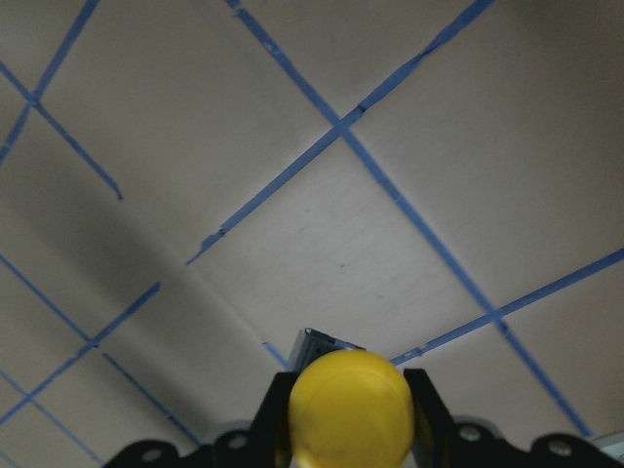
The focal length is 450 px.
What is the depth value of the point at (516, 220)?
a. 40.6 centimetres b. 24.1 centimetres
a
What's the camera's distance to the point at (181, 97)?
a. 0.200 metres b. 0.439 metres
b
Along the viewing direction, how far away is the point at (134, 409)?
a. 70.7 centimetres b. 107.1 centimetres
a
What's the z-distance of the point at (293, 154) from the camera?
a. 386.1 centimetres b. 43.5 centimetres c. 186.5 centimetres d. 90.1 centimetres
b
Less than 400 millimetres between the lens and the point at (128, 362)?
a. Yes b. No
b
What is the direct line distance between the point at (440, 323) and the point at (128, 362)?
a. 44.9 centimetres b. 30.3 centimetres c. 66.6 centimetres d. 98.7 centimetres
a
